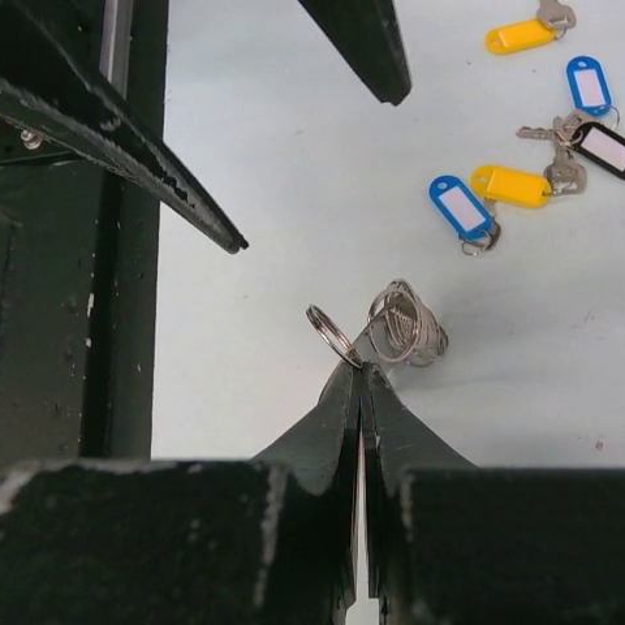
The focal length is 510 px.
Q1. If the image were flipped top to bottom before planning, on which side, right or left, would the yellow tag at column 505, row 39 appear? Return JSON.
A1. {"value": "right"}

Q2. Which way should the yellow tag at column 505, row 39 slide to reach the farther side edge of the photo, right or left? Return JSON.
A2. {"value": "left"}

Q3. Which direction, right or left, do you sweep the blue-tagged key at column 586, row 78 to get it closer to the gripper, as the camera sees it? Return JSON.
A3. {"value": "left"}

